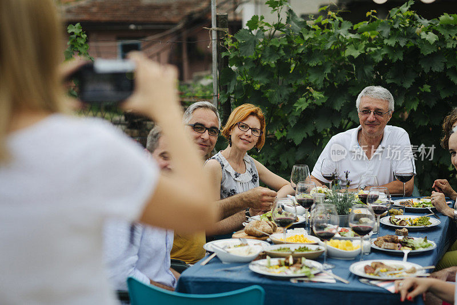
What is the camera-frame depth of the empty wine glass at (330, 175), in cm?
354.5
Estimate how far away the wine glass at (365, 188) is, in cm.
287.1
